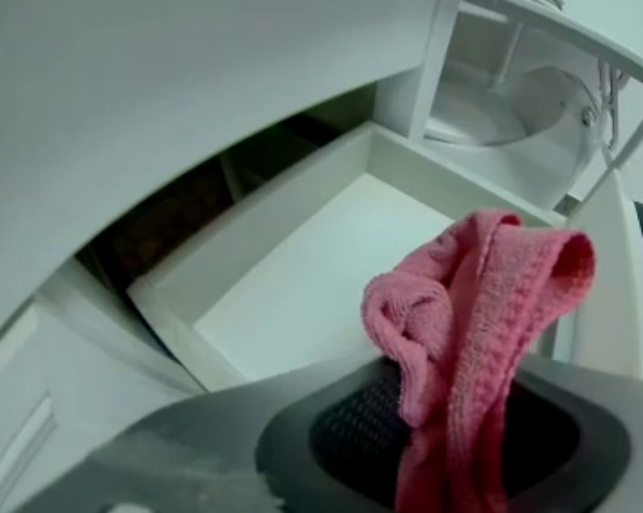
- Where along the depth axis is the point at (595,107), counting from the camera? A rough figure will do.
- 35 cm
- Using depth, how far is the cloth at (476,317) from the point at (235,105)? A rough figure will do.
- 12 cm
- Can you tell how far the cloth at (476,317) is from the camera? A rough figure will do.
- 8 cm
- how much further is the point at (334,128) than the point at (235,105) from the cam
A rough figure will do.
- 21 cm
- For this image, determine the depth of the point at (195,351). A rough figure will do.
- 15 cm
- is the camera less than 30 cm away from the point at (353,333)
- yep
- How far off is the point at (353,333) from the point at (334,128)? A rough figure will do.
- 24 cm
